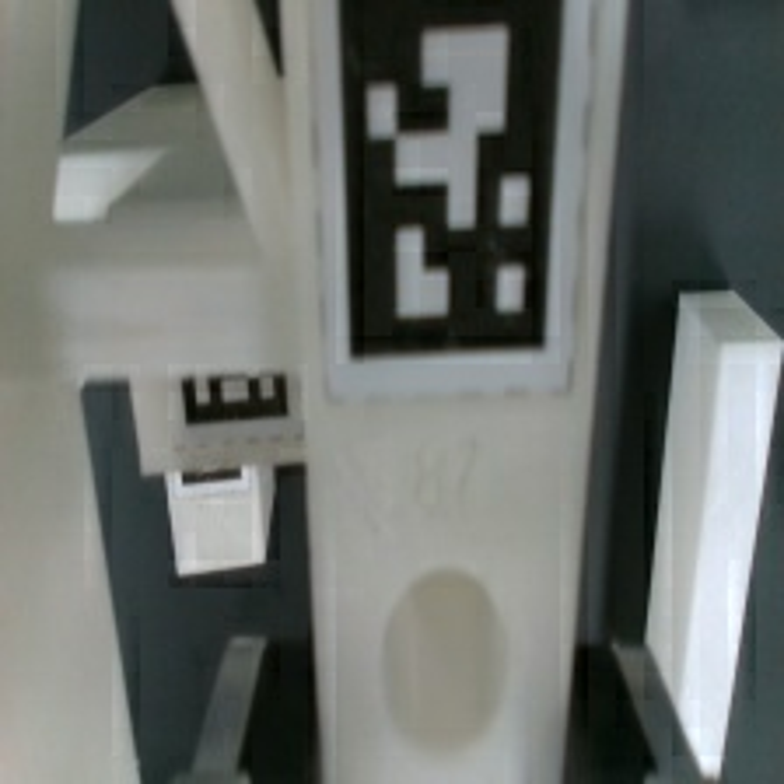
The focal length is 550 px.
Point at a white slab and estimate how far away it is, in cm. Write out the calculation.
Position in the image: (729, 362)
Edge pixels: (660, 529), (754, 538)
Apparent span = √((754 - 660)² + (538 - 529)²) = 94 px
Real span ≈ 3.4 cm
Depth = focal length · real span / apparent span = 550 · 3.4 / 94 = 19.9 cm
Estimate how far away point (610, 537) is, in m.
0.232
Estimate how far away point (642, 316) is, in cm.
21.0
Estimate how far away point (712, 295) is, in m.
0.207
